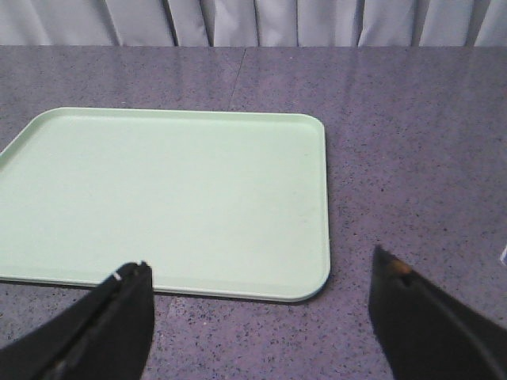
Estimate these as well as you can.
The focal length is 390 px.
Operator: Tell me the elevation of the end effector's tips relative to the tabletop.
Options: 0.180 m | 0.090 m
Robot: 0.180 m
